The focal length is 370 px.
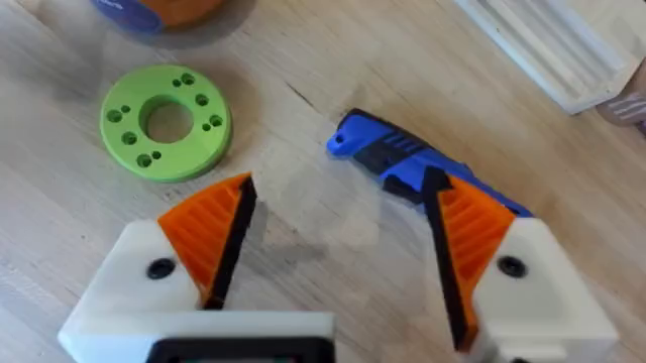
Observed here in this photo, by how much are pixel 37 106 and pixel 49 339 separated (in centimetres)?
16.7

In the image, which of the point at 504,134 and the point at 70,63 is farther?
the point at 504,134

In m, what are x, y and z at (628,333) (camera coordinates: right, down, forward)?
(0.279, 0.146, 0.342)

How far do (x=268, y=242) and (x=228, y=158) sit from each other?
0.075m

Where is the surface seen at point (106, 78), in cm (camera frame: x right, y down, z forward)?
(-17.5, -7.8, 29.2)

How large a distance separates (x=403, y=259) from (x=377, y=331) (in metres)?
0.061

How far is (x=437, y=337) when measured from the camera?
300 millimetres

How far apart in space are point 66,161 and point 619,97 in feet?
1.647

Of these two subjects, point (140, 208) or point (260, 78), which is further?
point (260, 78)

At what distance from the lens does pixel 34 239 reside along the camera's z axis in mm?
254

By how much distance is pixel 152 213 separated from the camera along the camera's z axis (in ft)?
0.906

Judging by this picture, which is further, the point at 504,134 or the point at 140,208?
the point at 504,134

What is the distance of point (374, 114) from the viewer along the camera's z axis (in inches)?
13.36

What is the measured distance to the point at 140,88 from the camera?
27.6cm

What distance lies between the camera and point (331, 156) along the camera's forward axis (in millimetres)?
319

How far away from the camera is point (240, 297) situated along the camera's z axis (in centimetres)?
27.4

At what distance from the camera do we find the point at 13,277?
246mm

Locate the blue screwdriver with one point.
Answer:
(420,170)
